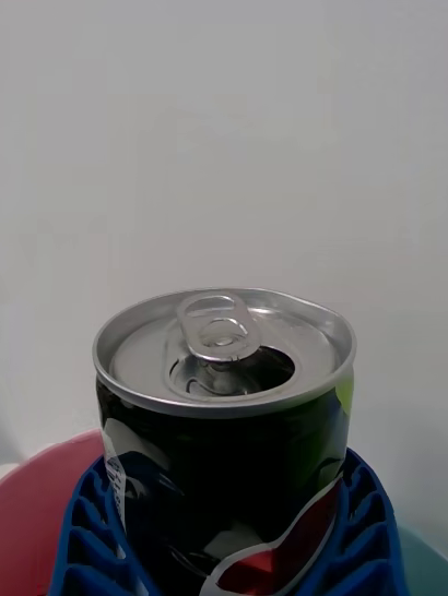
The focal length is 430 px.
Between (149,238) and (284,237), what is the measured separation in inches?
4.21

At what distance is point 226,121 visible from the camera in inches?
8.70

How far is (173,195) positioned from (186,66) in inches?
2.80

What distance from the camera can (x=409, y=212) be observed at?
18.3cm

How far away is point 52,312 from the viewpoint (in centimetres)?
42.3

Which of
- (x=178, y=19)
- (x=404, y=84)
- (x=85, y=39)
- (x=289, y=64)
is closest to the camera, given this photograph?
(x=404, y=84)

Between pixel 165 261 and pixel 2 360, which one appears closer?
pixel 165 261

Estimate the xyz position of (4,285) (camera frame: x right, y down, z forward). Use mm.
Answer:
(-245, -14, 478)

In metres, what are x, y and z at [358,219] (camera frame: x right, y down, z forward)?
(0.061, -0.036, 0.196)

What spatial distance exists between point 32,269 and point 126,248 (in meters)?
0.162

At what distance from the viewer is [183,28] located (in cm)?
22.0

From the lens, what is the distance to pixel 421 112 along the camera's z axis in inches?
6.62

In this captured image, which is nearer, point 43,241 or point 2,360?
point 43,241

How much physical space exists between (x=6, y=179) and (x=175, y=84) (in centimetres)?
23.6

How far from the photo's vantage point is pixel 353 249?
7.99 inches

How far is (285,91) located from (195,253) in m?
0.108

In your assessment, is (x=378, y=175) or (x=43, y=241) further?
(x=43, y=241)

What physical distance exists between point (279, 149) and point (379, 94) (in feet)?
0.167

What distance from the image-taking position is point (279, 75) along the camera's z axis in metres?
0.196

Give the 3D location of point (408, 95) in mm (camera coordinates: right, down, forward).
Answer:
(72, -80, 168)

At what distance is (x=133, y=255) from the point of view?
308 mm

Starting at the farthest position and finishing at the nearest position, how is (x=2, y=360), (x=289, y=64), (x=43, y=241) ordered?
1. (x=2, y=360)
2. (x=43, y=241)
3. (x=289, y=64)

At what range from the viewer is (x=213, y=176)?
9.35 inches
